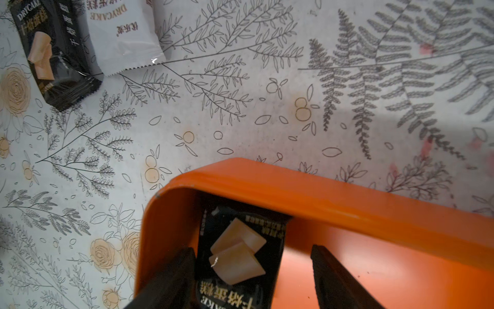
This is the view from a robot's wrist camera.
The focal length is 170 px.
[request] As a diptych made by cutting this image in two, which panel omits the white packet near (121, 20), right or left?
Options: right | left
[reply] right
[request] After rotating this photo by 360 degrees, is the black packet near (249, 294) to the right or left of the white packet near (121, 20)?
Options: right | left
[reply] right
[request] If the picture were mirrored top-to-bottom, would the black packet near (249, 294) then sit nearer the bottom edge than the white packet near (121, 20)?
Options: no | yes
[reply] no
